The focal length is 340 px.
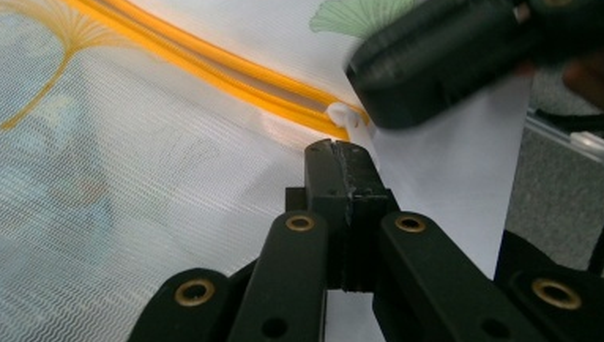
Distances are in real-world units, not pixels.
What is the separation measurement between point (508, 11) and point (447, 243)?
58mm

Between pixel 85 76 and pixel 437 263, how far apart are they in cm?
12.1

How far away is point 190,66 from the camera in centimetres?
12.5

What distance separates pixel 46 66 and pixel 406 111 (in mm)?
117

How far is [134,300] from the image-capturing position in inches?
3.52

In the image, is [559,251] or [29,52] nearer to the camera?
[29,52]

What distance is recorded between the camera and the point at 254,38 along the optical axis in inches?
5.38

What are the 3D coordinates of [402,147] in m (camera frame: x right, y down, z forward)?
(0.037, -0.009, 0.125)

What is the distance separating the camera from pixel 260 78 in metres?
0.128

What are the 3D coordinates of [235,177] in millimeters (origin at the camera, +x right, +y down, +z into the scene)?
(-21, 2, 109)

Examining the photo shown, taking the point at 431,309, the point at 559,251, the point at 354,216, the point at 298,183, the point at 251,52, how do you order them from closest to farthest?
the point at 431,309 → the point at 354,216 → the point at 298,183 → the point at 251,52 → the point at 559,251

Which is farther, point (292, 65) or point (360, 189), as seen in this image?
point (292, 65)

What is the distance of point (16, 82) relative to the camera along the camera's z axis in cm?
10.8

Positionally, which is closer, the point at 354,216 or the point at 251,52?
the point at 354,216

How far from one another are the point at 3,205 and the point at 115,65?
0.183ft

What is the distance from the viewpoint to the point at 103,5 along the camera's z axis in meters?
0.131

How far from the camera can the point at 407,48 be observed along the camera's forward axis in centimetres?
8.7

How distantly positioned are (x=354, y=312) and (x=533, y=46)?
8.1 centimetres

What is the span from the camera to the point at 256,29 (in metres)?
0.139

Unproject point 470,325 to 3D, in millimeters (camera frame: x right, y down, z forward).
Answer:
(23, 21, 48)

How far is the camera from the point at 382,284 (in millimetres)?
77

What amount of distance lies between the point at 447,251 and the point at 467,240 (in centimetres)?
5.9

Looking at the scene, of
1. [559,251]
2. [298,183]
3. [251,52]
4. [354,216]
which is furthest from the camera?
[559,251]
